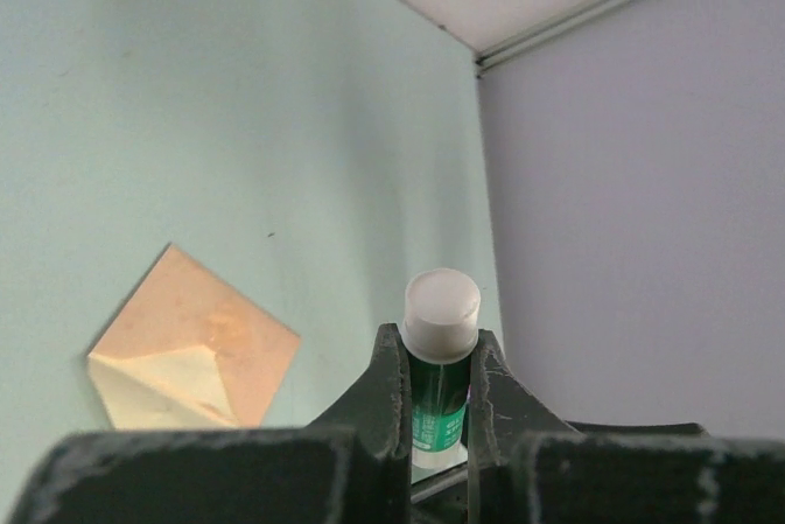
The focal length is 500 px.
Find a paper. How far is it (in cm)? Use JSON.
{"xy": [190, 356], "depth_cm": 44.4}
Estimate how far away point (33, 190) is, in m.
0.37
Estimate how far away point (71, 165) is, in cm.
39.3
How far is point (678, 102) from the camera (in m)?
0.79
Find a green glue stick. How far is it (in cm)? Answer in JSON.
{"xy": [437, 329], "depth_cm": 11.3}
